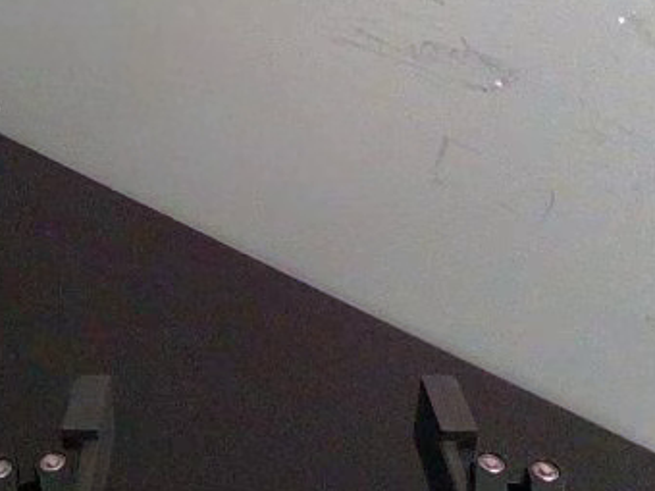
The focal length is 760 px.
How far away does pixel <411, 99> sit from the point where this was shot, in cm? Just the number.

40.2

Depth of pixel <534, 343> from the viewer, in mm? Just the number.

453

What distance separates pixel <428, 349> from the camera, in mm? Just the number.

438

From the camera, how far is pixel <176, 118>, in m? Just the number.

0.431

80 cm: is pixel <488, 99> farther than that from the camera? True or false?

false

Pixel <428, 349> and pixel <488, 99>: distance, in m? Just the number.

0.141

